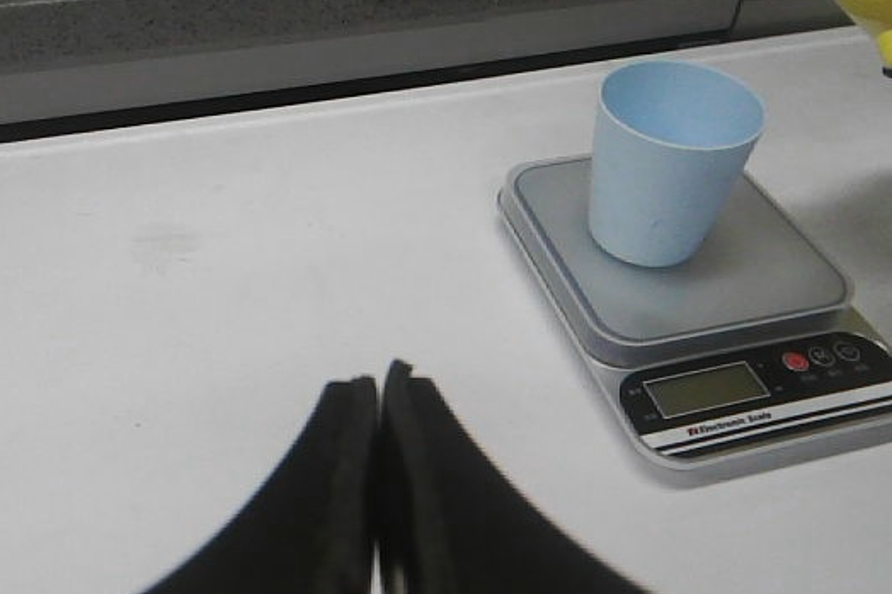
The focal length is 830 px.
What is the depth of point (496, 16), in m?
0.617
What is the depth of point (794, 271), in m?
0.429
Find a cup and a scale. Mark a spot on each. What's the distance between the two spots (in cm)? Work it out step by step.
Cup: at (680, 125), depth ≈ 42.5 cm
Scale: at (734, 359), depth ≈ 40.5 cm
Gap across the image ≈ 11.8 cm
Depth gap = 42.5 - 40.5 = 2.0 cm
Straight-line distance = √(gap across the image² + depth gap²) = √(11.8² + 2.0²) = 12.0 cm
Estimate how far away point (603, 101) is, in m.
0.396
